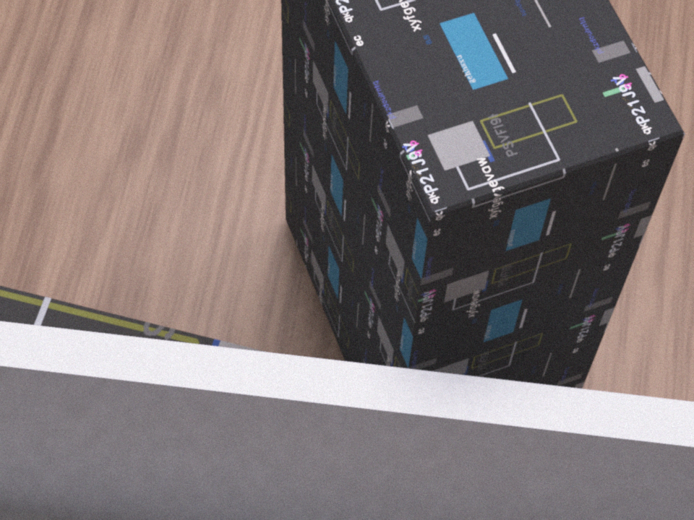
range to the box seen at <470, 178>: 353 mm
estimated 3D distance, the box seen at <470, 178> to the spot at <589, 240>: 54 mm
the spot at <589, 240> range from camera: 393 mm
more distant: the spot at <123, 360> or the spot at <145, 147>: the spot at <145, 147>
